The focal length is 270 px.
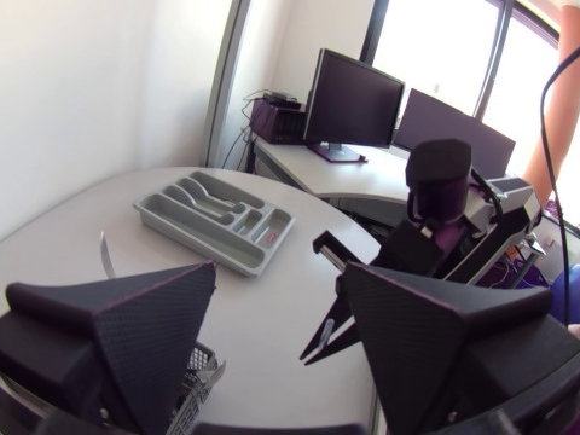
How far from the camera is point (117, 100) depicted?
0.68m

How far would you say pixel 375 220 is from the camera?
7.730 ft

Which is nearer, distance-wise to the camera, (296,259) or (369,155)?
(296,259)

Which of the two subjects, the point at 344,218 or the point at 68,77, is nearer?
the point at 68,77

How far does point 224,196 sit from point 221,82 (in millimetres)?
403

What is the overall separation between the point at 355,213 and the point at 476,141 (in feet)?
3.88

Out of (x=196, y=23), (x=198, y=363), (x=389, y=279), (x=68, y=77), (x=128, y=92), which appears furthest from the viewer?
(x=196, y=23)

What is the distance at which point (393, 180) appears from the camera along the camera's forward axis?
4.660ft

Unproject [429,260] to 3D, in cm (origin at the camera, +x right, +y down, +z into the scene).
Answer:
(9.9, 3.2, 17.5)

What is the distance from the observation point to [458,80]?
1.81m

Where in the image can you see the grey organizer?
(265,242)

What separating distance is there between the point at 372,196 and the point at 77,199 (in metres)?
1.13

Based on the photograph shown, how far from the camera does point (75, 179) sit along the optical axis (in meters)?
0.63

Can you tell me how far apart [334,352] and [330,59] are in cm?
121.3

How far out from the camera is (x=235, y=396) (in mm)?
357

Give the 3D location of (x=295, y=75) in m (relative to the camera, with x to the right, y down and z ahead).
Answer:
(0.052, -1.136, 1.992)

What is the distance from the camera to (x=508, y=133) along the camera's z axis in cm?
184.7

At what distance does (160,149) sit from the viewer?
3.329ft
